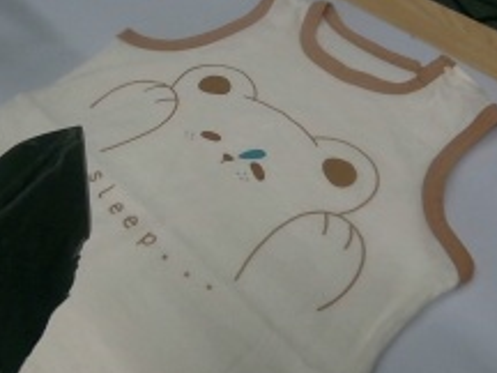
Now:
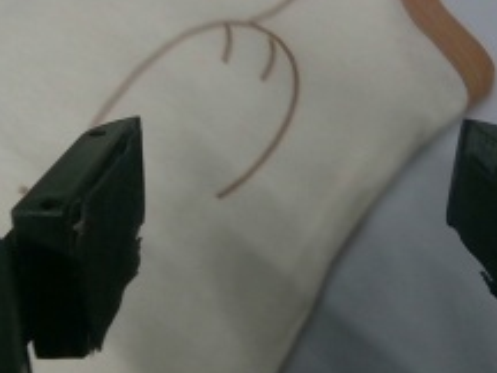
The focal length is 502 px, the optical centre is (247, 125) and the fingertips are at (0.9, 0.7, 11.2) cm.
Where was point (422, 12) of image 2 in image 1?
[436, 226]
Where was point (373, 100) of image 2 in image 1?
[406, 271]
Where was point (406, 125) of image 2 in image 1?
[422, 288]
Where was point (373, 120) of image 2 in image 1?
[405, 283]
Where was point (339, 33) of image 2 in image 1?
[389, 230]
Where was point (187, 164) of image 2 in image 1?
[301, 288]
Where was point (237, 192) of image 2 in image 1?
[327, 309]
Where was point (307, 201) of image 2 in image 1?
[366, 319]
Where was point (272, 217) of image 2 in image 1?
[346, 326]
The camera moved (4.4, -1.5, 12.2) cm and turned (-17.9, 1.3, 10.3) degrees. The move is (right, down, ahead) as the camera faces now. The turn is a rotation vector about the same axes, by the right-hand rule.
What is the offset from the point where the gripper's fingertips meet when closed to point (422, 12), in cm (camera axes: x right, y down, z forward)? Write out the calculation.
Match in image 1: (436, 226)
Lens distortion: small
Without the rotation = (436, 226) rotated by (17.9, -1.3, -10.3) degrees = (423, 34)
Parallax in y = 34 - 12 = 22 px
Pixels from centre = 34 - 125 = -91 px
Depth = (focal length * move down - pixels from centre * move ahead) / parallax = (502 * (-1.5) - (-91) * 12.2) / 22 = (-753 - (-1110.2)) / 22 = 357.2 / 22 = 16.2 cm
Right of the camera = (x - centre x) * depth / focal length = (422 - 247) * 16.2 / 502 = 5.6 cm
Down from the camera = (y - centre y) * depth / focal length = (12 - 125) * 16.2 / 502 = -3.6 cm
From the fingertips = (right, down, depth) - fingertips = (5.6, -3.6, 16.2) - (0.9, 0.7, 11.2) = (4.7, -4.3, 5.0) cm
Between the fingers? no
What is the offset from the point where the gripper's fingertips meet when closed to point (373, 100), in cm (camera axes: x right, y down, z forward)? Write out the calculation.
Match in image 1: (406, 271)
Lens distortion: small
Without the rotation = (406, 271) rotated by (17.9, -1.3, -10.3) degrees = (398, 82)
Parallax in x = 398 - 373 = 25 px
Pixels from centre = 398 - 247 = 151 px
Depth = (focal length * move right - pixels from centre * move ahead) / parallax = (502 * 4.4 - 151 * 12.2) / 25 = (2208.8 - 1842.2) / 25 = 366.6 / 25 = 14.7 cm
Right of the camera = (x - centre x) * depth / focal length = (373 - 247) * 14.7 / 502 = 3.7 cm
Down from the camera = (y - centre y) * depth / focal length = (100 - 125) * 14.7 / 502 = -0.7 cm
From the fingertips = (right, down, depth) - fingertips = (3.7, -0.7, 14.7) - (0.9, 0.7, 11.2) = (2.8, -1.4, 3.5) cm
Between the fingers? no
